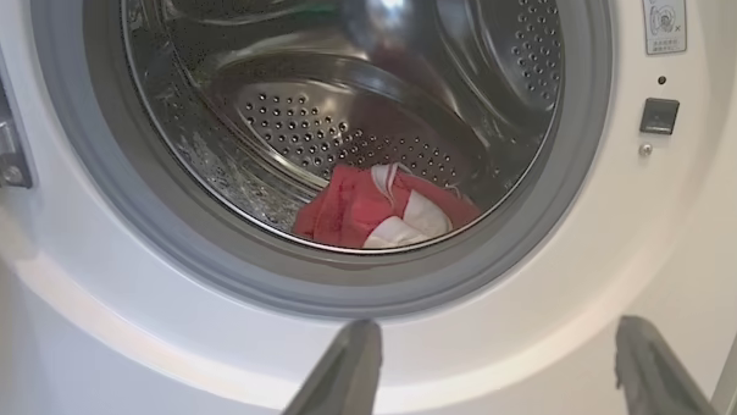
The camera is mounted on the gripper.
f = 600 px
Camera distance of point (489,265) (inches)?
16.7 in
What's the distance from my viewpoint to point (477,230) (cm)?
43.7 cm
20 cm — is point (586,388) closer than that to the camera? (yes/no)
No
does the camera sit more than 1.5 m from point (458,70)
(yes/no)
No
